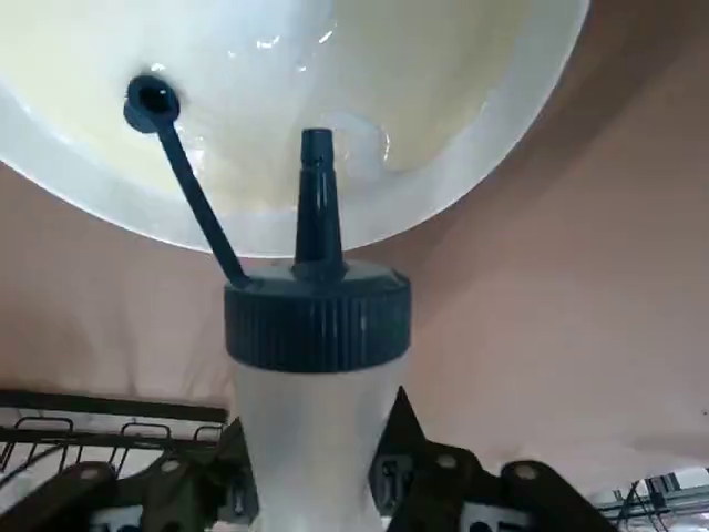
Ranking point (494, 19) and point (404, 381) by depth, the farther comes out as point (404, 381).
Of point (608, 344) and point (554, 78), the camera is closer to point (554, 78).
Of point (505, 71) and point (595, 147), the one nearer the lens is point (505, 71).
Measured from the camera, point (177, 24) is 0.126 m away.
